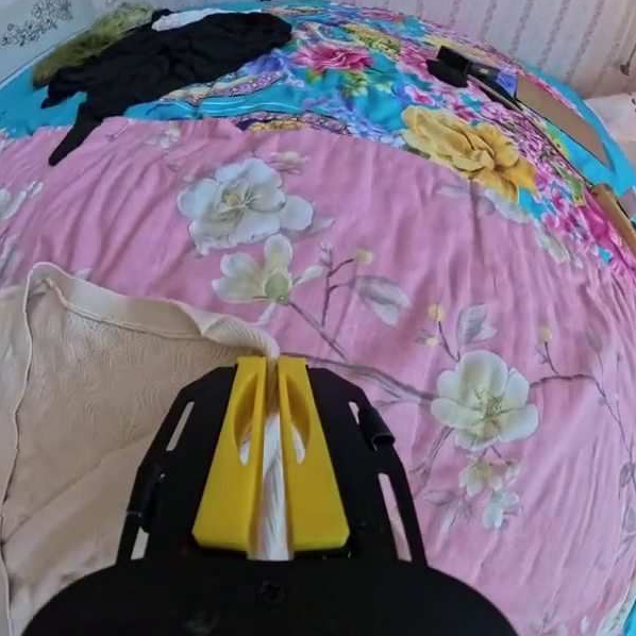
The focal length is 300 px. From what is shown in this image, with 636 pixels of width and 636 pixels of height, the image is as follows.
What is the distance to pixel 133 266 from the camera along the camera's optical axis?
246 millimetres

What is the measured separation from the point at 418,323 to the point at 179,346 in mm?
196

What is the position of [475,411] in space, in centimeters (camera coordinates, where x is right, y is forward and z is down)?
(13.1, 22.2, 7.1)

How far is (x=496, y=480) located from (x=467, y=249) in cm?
21.9

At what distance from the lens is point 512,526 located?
0.185 metres

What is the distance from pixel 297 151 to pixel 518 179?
33.3 cm

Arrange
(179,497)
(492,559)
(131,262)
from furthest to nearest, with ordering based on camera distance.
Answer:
(131,262), (492,559), (179,497)

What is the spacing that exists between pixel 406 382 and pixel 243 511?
189 millimetres

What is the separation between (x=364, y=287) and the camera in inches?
10.02

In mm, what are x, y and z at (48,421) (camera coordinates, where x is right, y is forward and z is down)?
(-238, 185, 86)

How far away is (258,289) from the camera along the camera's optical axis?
0.796 ft

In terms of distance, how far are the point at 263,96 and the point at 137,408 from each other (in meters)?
0.491

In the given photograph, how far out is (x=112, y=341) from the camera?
0.714 ft

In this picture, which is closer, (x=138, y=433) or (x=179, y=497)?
(x=179, y=497)

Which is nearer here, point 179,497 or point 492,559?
point 179,497

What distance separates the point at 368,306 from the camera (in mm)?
247

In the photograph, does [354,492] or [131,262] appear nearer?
[354,492]

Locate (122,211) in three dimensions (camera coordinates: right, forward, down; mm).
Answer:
(-204, 270, -122)

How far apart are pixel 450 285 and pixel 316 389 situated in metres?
0.219

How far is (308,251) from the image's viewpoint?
262mm

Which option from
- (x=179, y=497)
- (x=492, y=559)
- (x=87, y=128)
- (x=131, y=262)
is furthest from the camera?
(x=87, y=128)

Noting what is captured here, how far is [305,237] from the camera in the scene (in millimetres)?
268

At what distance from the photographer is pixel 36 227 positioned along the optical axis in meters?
0.265
